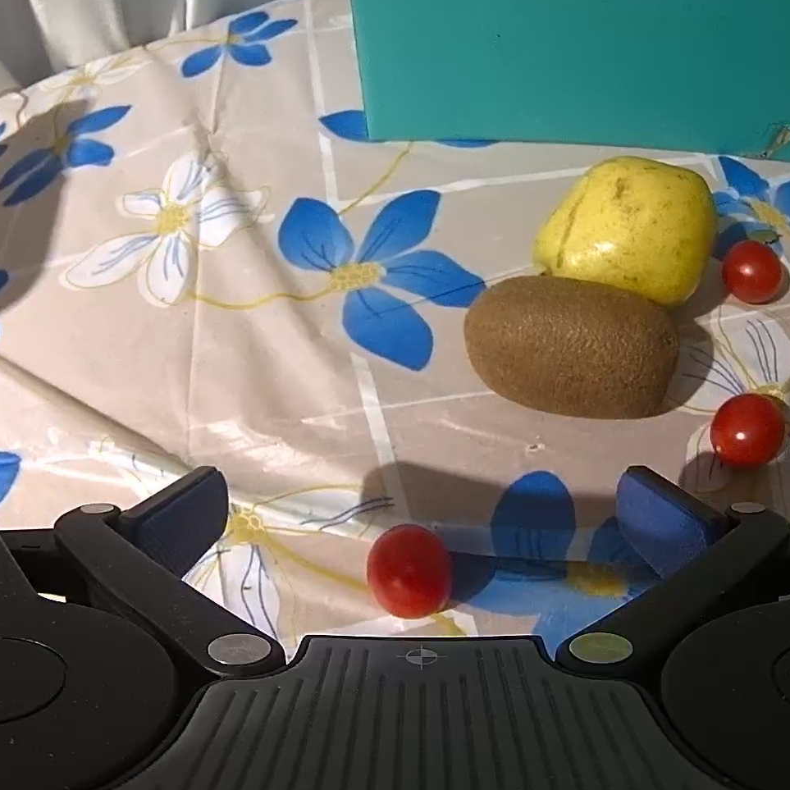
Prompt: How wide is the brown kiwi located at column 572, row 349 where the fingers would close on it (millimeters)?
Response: roughly 44 millimeters

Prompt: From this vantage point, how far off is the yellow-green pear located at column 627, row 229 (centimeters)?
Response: roughly 19.8 centimeters

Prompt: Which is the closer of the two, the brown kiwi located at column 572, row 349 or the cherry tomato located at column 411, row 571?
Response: the cherry tomato

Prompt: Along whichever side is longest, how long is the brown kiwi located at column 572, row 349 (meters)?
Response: roughly 0.070 meters

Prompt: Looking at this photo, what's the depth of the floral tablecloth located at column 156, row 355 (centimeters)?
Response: roughly 23.5 centimeters

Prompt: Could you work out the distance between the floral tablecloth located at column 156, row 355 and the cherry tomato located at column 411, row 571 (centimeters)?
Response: roughly 14.2 centimeters

